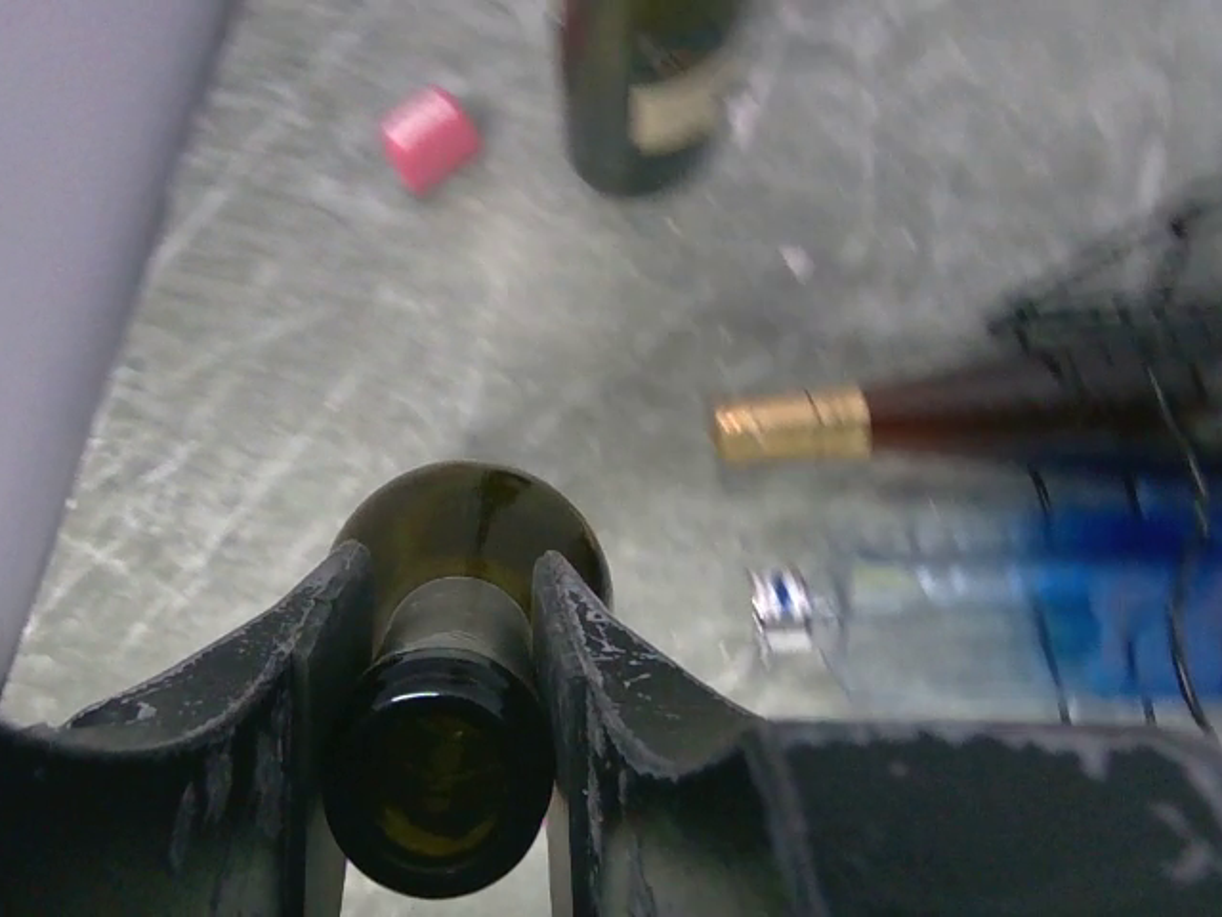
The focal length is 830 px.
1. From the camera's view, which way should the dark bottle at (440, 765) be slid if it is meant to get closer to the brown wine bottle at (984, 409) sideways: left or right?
right
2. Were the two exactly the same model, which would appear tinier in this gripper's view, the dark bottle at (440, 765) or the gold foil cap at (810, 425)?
the gold foil cap
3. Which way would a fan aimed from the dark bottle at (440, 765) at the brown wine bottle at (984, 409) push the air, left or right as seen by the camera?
right
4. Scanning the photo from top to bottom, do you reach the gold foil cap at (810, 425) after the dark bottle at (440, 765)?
no
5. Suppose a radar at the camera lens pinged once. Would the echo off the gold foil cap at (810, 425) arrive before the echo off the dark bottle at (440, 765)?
no
